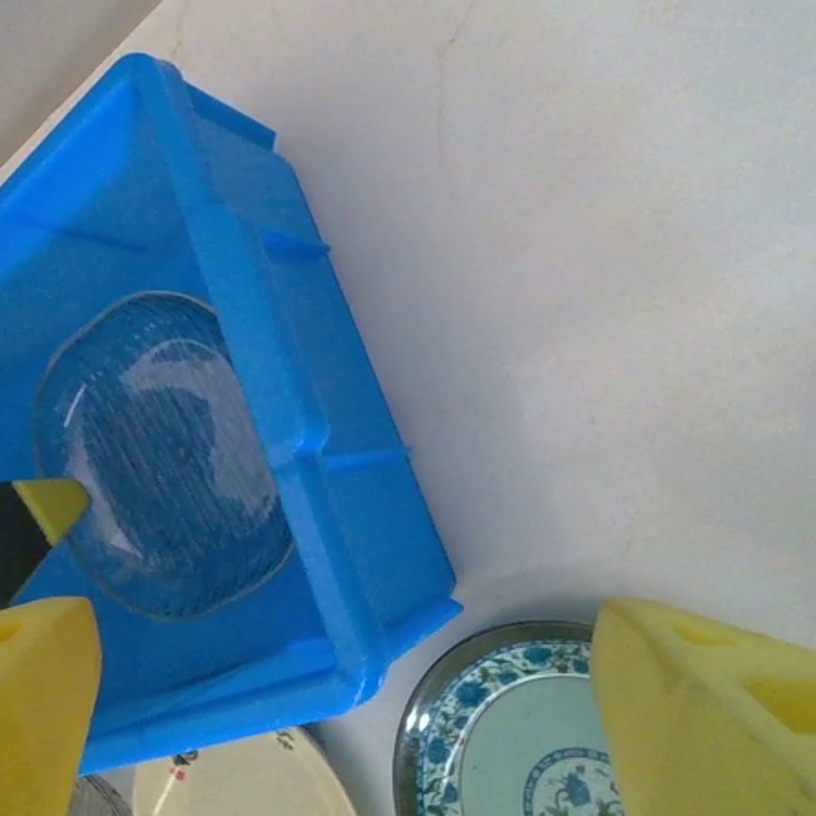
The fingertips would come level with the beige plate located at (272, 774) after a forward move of 15 cm.
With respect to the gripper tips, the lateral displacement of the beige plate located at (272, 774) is 3 cm to the left.
